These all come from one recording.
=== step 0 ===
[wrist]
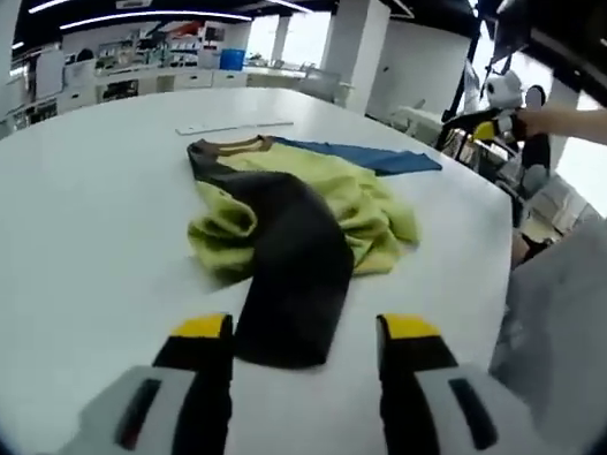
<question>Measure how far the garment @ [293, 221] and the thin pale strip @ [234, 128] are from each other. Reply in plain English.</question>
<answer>approx 397 mm</answer>
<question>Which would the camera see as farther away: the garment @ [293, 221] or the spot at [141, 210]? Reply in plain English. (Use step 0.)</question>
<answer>The spot at [141, 210] is the more distant one.</answer>
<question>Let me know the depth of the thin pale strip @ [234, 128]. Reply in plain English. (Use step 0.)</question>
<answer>486 mm or so.</answer>
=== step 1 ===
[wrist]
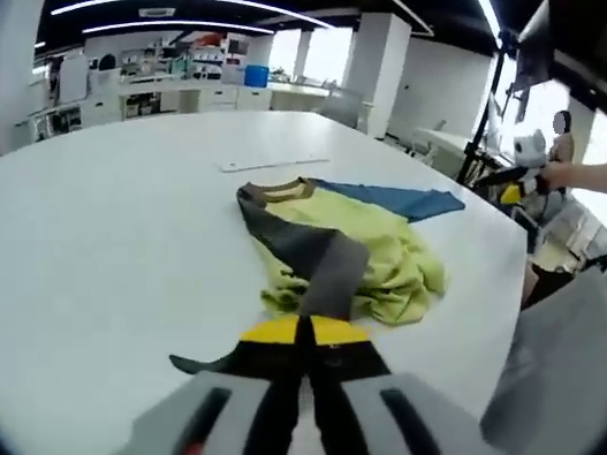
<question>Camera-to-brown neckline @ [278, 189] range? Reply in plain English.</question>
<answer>I'd estimate 443 mm.</answer>
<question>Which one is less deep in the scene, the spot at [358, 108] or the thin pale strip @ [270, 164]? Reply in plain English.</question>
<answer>The thin pale strip @ [270, 164] is closer.</answer>
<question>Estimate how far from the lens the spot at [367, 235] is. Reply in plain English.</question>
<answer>I'd say 332 mm.</answer>
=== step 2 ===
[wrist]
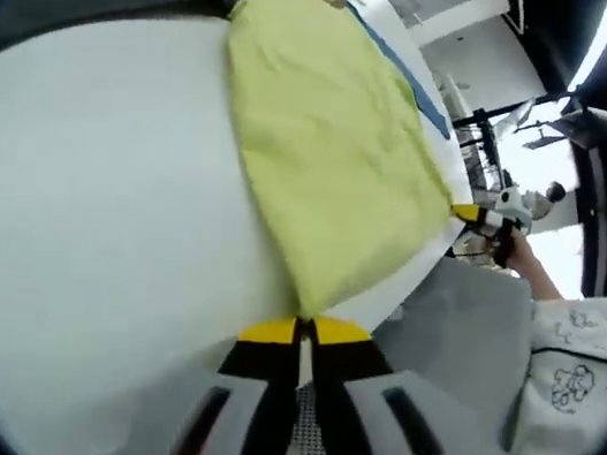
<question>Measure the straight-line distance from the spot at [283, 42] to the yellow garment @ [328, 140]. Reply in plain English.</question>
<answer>It comes to 95 mm.</answer>
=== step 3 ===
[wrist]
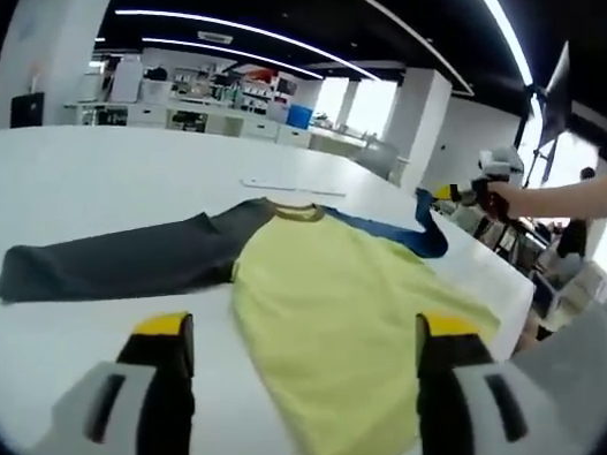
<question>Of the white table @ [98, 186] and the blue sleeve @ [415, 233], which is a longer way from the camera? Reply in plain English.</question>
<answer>The blue sleeve is more distant.</answer>
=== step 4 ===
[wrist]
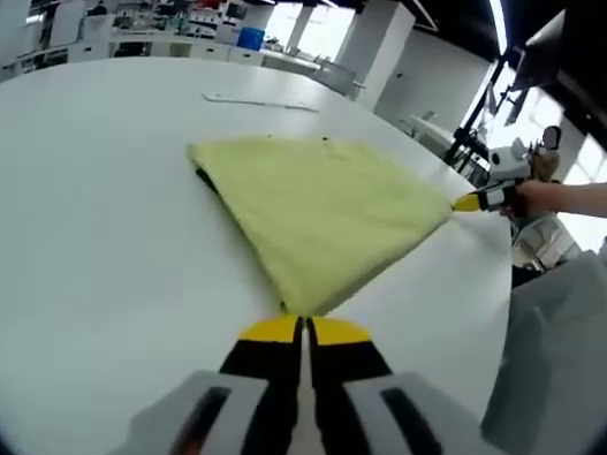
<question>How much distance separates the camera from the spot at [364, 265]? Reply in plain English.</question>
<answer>Close to 198 mm.</answer>
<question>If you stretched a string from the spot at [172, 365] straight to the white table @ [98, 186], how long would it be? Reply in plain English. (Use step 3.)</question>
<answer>It comes to 466 mm.</answer>
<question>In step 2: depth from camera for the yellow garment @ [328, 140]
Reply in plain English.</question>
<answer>It's roughly 176 mm from the lens.</answer>
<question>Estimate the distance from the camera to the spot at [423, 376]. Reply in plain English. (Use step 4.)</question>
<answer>That's 137 mm.</answer>
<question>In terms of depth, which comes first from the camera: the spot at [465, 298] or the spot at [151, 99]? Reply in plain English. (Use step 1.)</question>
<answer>The spot at [465, 298], by the look of it.</answer>
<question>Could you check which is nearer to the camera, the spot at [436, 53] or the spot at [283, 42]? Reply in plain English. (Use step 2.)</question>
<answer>The spot at [283, 42] is the nearer one.</answer>
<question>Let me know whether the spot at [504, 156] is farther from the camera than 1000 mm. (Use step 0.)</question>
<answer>yes</answer>
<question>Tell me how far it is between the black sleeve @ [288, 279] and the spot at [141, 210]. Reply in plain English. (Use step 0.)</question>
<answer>Around 191 mm.</answer>
